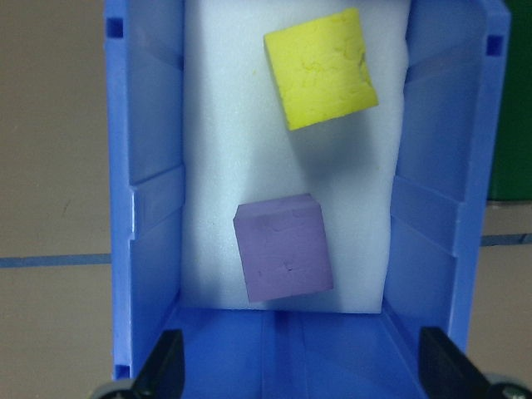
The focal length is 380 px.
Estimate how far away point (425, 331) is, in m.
0.135
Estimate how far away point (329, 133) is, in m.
0.298
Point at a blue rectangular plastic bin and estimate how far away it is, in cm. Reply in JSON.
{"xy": [244, 353], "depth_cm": 27.6}
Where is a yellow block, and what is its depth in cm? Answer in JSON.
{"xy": [318, 54], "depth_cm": 23.4}
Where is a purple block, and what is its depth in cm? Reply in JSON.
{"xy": [281, 240], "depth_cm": 25.3}
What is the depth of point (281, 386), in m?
0.245
